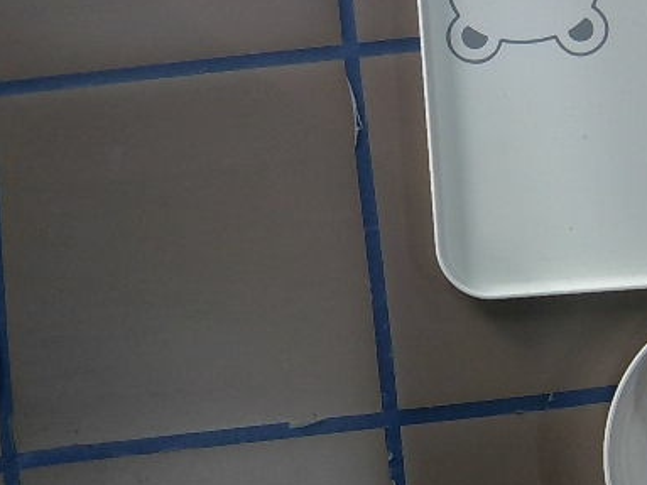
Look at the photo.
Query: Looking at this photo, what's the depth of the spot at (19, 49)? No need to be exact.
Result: About 21 inches.
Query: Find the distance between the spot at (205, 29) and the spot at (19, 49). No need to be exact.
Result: About 5 inches.
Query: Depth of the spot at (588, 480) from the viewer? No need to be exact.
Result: About 19 inches.
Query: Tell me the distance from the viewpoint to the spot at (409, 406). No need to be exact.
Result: About 19 inches.
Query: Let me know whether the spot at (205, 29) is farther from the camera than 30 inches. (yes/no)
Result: No.
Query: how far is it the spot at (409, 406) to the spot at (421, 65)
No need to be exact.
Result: About 9 inches.
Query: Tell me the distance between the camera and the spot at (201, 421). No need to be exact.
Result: About 20 inches.
